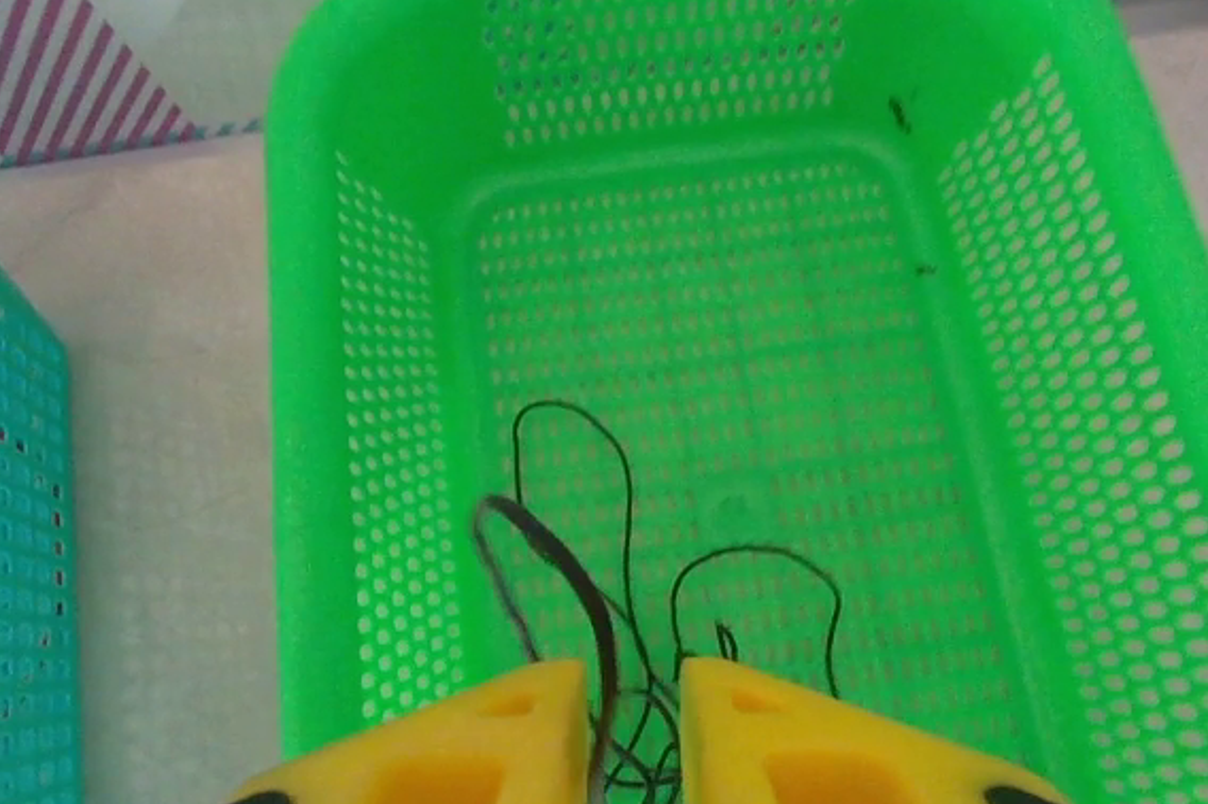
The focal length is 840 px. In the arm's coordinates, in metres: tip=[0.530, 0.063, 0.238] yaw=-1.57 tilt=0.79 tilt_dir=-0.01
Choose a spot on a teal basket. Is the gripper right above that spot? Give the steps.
Teal basket: at (13, 556)
Spot straight below the gripper: (622, 682)
Gap right in the image ≈ -0.189 m
Gap up in the image ≈ 0.038 m
Image right, in the arm's axes = (cos(yaw), sin(yaw)) = (cos(-1.57), sin(-1.57)) = (0.001, -1.000)
Image up, in the arm's axes = (-sin(yaw), cos(yaw)) = (1.000, 0.001)
Move = gap right * image right + gap up * image up = -0.189 * (0.001, -1.000) + 0.038 * (1.000, 0.001) = (0.038, 0.189) m
Goal = tip + move = (0.530, 0.063) + (0.038, 0.189) = (0.568, 0.252) m
Distance to move = sqrt(0.038^2 + 0.189^2) = 0.193 m
Lined up (within 0.02 m)? 0.193 >= 0.02, so no
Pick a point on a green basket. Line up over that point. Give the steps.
Green basket: at (792, 181)
Spot straight below the gripper: (622, 682)
Gap right in the image ≈ 0.072 m
Gap up in the image ≈ 0.195 m
Image right, in the arm's axes = (cos(yaw), sin(yaw)) = (cos(-1.57), sin(-1.57)) = (0.001, -1.000)
Image up, in the arm's axes = (-sin(yaw), cos(yaw)) = (1.000, 0.001)
Move = gap right * image right + gap up * image up = 0.072 * (0.001, -1.000) + 0.195 * (1.000, 0.001) = (0.195, -0.072) m
Goal = tip + move = (0.530, 0.063) + (0.195, -0.072) = (0.725, -0.009) m
Distance to move = sqrt(0.195^2 + (-0.072)^2) = 0.208 m
Already lined up (within 0.02 m)? 0.208 >= 0.02, so no
